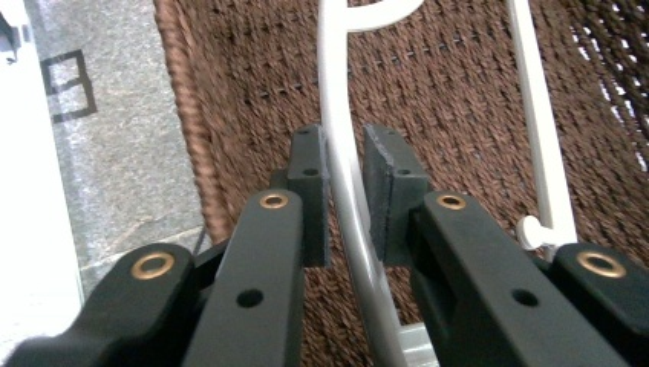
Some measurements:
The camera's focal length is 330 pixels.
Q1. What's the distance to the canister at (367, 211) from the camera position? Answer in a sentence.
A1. I can't find the canister in this picture.

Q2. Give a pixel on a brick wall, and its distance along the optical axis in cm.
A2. There isn't a brick wall in this view.

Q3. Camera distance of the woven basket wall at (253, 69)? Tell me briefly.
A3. 22.4 cm.

